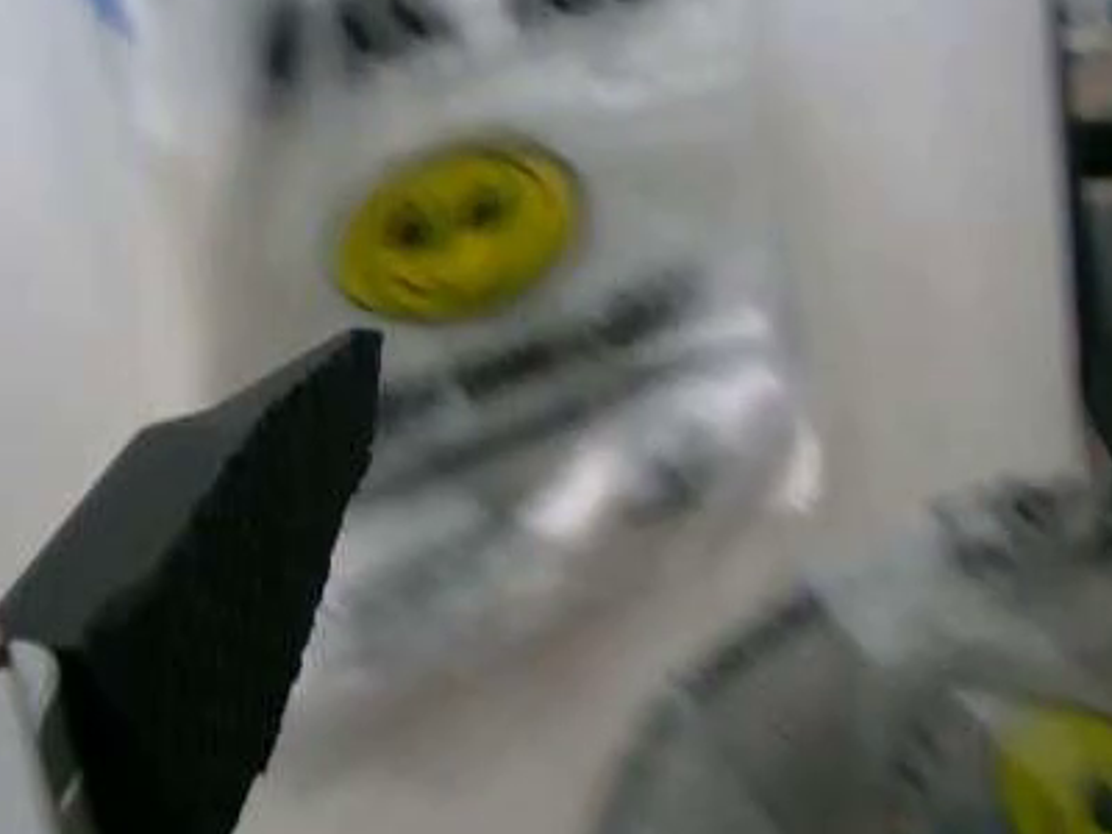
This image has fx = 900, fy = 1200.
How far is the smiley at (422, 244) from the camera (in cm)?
42.7
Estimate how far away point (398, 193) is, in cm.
43.5
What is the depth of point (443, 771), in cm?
49.0
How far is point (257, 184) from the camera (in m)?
0.345
